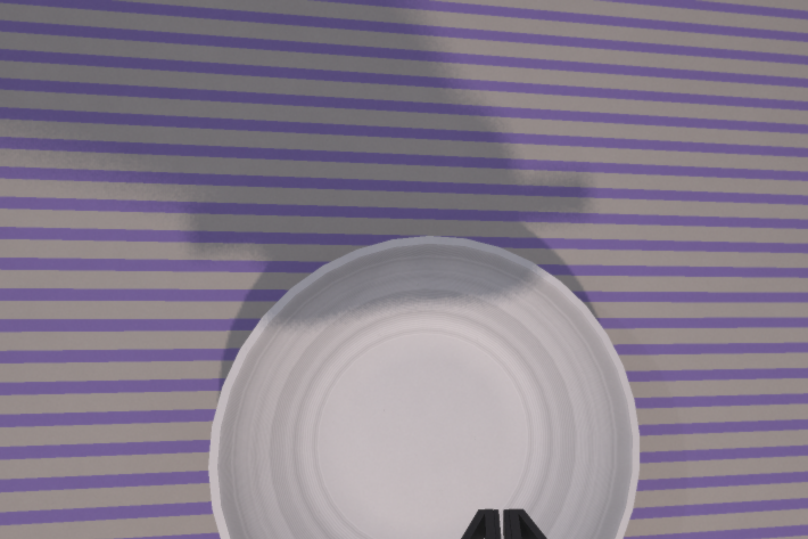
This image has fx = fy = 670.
The straight-line distance between the gripper tips and the bowl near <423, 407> is 11.6 centimetres.
The approach-axis offset between the TCP and pixel <423, 29> is 17.4 centimetres.
The planar move that aligns the end effector with pixel <423, 29> is 2.8 centimetres left and 13.4 centimetres up.
